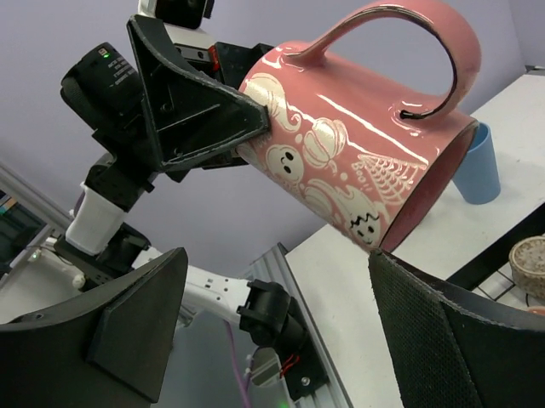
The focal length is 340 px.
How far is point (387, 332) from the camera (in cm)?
12.8
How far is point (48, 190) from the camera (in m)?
0.675
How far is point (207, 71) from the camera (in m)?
0.265
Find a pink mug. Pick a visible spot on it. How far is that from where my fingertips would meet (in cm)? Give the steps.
Where the fingertips would meet: pixel (276, 249), depth ≈ 14.9 cm
Pink mug: pixel (366, 149), depth ≈ 15.0 cm
Forward = object depth - fingertip depth = 15.0 - 14.9 = 0.1 cm
Right of the fingertips ≈ 4.1 cm
Down from the fingertips ≈ -4.5 cm
Straight-line distance = √(forward² + right² + down²) = √(0.1² + 4.1² + (-4.5)²) = 6.1 cm
